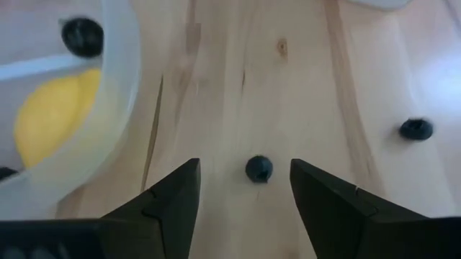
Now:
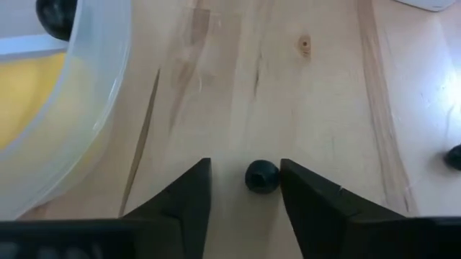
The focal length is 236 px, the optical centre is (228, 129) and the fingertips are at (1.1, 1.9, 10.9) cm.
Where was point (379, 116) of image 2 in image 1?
[347, 103]
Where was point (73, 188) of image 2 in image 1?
[100, 176]
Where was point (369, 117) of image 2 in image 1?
[338, 104]
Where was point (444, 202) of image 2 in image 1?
[399, 165]
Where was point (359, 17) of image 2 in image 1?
[328, 19]
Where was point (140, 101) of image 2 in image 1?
[149, 104]
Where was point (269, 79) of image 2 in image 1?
[253, 78]
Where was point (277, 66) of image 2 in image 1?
[260, 67]
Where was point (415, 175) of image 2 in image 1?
[376, 146]
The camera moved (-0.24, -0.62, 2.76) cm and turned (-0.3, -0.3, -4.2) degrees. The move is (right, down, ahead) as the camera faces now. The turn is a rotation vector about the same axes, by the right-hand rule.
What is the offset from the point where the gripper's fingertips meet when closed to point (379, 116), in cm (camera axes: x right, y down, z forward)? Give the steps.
Match in image 1: (347, 103)
Lens distortion: small
With the camera's turn undone = (347, 103) rotated by (0.3, 0.3, 4.2) degrees = (350, 111)
Parallax in x = 350 - 379 = -29 px
Pixels from centre = 350 - 228 = 122 px
Depth = (focal length * move right - pixels from centre * move ahead) / parallax = (236 * (-0.24) - 122 * 2.76) / (-29) = (-56.64 - 336.72) / (-29) = -393.36 / (-29) = 13.6 cm
Right of the camera = (x - centre x) * depth / focal length = (379 - 228) * 13.6 / 236 = 8.7 cm
Down from the camera = (y - centre y) * depth / focal length = (116 - 129) * 13.6 / 236 = -0.7 cm
Offset = (right, down, depth) - fingertips = (8.7, -0.7, 13.6) - (1.1, 1.9, 10.9) = (7.6, -2.6, 2.7) cm
Between the fingers? no
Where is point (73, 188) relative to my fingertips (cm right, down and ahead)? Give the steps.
Match in image 1: (100, 176)
Lens distortion: small
With the camera's turn undone = (100, 176) rotated by (0.3, 0.3, 4.2) degrees = (99, 165)
Parallax in x = 99 - 73 = 26 px
Pixels from centre = 99 - 228 = -129 px
Depth = (focal length * move right - pixels from centre * move ahead) / parallax = (236 * (-0.24) - (-129) * 2.76) / 26 = (-56.64 - (-356.04)) / 26 = 299.4 / 26 = 11.5 cm
Right of the camera = (x - centre x) * depth / focal length = (73 - 228) * 11.5 / 236 = -7.6 cm
Down from the camera = (y - centre y) * depth / focal length = (188 - 129) * 11.5 / 236 = 2.9 cm
Offset = (right, down, depth) - fingertips = (-7.6, 2.9, 11.5) - (1.1, 1.9, 10.9) = (-8.7, 1.0, 0.6) cm
Between the fingers? no
